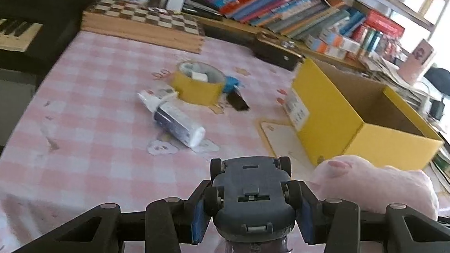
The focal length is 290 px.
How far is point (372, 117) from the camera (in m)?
0.65
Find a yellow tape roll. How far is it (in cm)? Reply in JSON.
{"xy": [193, 91], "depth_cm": 46.8}
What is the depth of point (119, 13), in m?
0.58
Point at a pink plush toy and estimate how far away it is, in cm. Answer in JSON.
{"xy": [346, 176], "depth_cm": 19.9}
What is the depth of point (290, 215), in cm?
11.7
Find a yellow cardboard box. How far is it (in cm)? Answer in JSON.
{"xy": [339, 113], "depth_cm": 42.5}
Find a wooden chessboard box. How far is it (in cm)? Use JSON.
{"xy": [154, 26], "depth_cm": 59.0}
